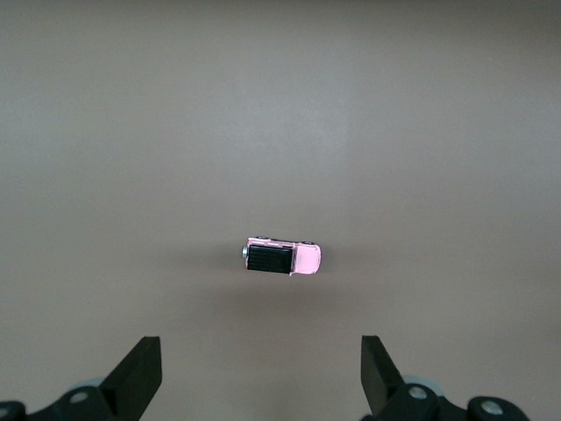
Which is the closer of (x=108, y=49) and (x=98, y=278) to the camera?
(x=108, y=49)

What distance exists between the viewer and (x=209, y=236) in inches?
23.51

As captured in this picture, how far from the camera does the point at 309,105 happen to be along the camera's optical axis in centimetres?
57.4

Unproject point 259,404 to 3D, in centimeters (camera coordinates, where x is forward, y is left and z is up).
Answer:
(62.7, 4.3, -35.4)

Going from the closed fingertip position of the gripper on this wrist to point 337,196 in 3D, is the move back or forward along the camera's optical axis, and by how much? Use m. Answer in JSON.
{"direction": "forward", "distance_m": 0.426}

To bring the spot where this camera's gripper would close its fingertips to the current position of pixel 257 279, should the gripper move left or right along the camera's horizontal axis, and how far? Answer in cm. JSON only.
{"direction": "left", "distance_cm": 3.6}

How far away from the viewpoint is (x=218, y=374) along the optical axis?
62.2cm

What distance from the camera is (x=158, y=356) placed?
0.531 ft

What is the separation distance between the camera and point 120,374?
0.381 ft

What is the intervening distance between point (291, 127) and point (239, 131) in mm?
88

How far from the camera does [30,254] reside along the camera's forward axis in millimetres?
599

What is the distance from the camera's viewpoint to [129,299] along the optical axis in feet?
1.99

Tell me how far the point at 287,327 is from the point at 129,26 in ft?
1.91

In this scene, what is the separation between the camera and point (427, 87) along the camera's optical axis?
1.873ft

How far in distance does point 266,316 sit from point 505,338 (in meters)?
0.44

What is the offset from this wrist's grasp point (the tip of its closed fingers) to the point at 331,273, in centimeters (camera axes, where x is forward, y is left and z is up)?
(43.9, -9.6, -4.2)

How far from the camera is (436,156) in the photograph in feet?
1.91

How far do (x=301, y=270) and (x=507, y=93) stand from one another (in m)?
0.46

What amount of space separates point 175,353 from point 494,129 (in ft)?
2.26

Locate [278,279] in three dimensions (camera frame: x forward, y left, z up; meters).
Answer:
(0.605, 0.009, -0.116)

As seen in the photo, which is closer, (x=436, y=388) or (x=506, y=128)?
(x=506, y=128)

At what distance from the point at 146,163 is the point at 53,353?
1.278 ft

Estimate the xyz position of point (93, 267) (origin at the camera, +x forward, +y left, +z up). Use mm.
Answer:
(602, 339, -94)

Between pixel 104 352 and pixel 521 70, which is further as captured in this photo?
pixel 104 352

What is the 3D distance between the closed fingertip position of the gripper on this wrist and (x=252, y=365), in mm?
505
